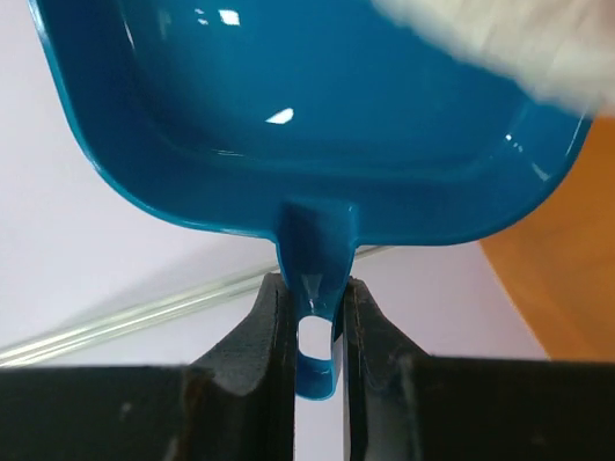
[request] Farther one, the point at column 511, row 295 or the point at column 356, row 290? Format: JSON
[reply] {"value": "point at column 511, row 295"}
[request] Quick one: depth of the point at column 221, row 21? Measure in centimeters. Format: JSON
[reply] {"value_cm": 11.4}
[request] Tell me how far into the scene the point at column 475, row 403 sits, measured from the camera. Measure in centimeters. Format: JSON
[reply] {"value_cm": 3.2}
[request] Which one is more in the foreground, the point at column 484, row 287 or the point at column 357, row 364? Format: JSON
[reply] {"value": "point at column 357, row 364"}
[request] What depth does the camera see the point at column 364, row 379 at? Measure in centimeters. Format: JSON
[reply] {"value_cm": 6.6}
